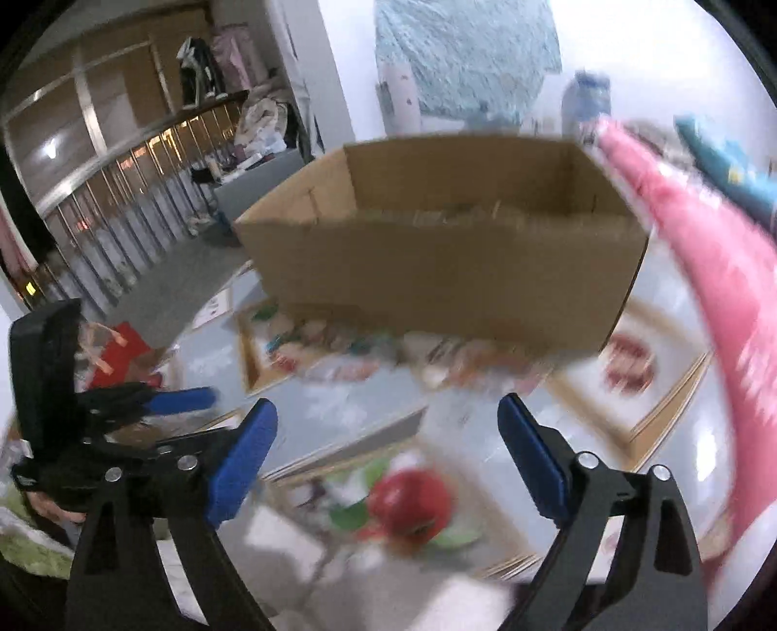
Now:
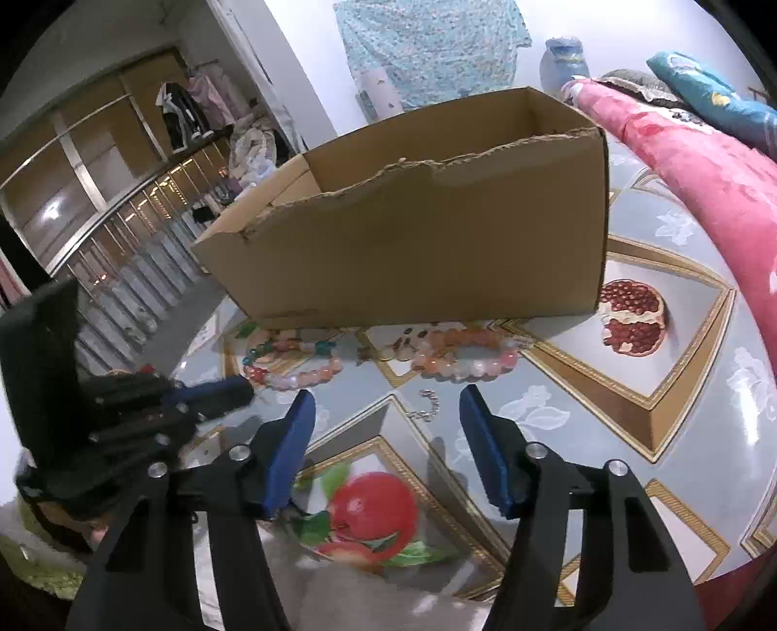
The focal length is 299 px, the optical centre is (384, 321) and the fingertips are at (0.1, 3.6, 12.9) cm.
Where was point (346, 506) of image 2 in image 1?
[386, 496]
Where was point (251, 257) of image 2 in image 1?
[300, 250]
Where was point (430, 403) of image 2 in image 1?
[462, 411]
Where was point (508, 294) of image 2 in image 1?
[535, 329]
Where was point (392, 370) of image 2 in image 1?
[426, 377]
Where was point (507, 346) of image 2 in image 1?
[530, 371]
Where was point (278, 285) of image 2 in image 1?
[322, 283]
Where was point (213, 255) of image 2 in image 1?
[260, 238]
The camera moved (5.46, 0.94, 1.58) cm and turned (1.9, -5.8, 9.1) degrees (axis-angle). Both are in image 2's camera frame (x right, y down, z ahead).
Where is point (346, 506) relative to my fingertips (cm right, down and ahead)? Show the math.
Match in image 1: (386, 496)
Lens distortion: too large to triangulate
Estimated depth ≈ 14.1 cm
Right of the camera ≈ -2.1 cm
Down from the camera ≈ 10.2 cm
Offset = (right, down, depth) - fingertips = (-2.1, 10.2, 14.1) - (0.1, 3.6, 12.9) = (-2.2, 6.6, 1.2) cm
Would the fingertips close on that exact spot? no
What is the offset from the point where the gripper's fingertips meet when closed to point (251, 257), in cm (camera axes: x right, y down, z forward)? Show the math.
Match in image 1: (300, 250)
Lens distortion: too large to triangulate
Estimated depth ≈ 20.1 cm
Right of the camera ≈ -9.8 cm
Down from the camera ≈ -4.7 cm
Offset = (right, down, depth) - fingertips = (-9.8, -4.7, 20.1) - (0.1, 3.6, 12.9) = (-9.9, -8.3, 7.2) cm
Would the fingertips close on that exact spot? no
